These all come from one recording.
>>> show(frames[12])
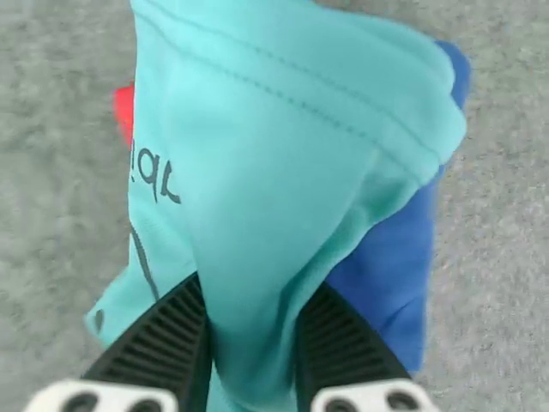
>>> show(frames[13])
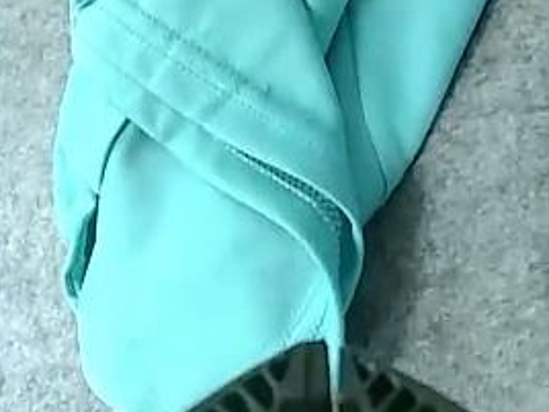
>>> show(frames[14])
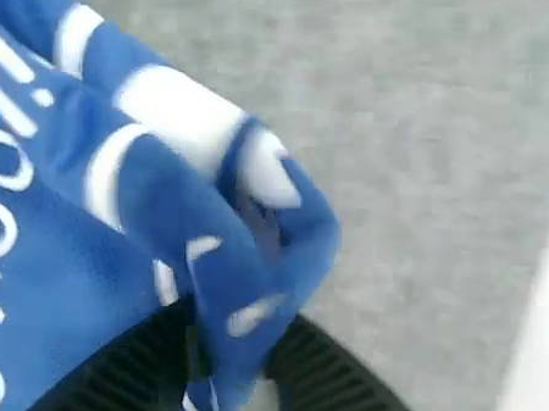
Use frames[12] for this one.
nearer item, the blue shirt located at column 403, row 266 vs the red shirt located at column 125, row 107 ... The blue shirt
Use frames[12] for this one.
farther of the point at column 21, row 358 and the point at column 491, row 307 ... The point at column 491, row 307
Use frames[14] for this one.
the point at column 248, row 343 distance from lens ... 0.120m
